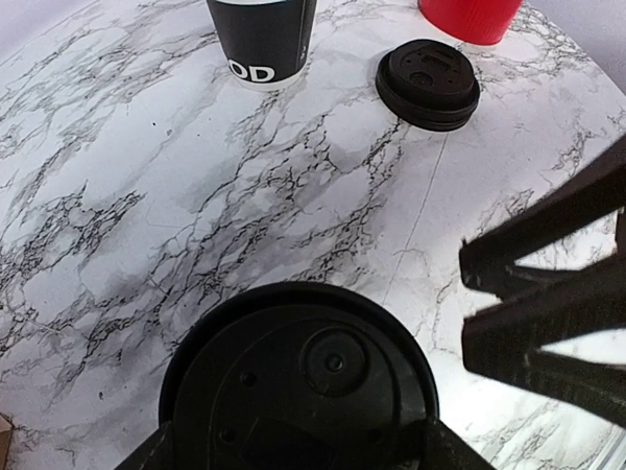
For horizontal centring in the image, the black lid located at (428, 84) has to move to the left.
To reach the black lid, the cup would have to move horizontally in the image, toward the right.
